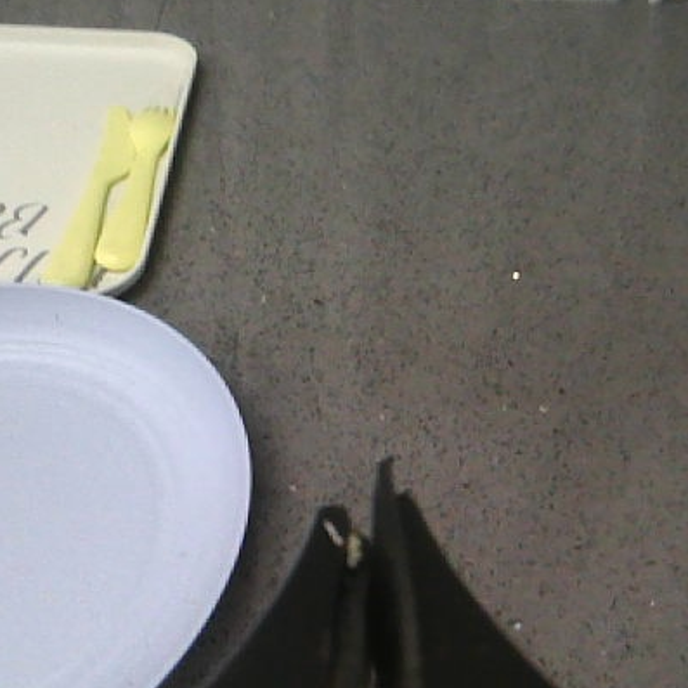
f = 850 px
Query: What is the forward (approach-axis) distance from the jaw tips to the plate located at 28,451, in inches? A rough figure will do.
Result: 9
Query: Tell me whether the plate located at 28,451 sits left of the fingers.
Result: Yes.
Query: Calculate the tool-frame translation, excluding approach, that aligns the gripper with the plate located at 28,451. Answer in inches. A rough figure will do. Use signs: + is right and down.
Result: [-6, 4]
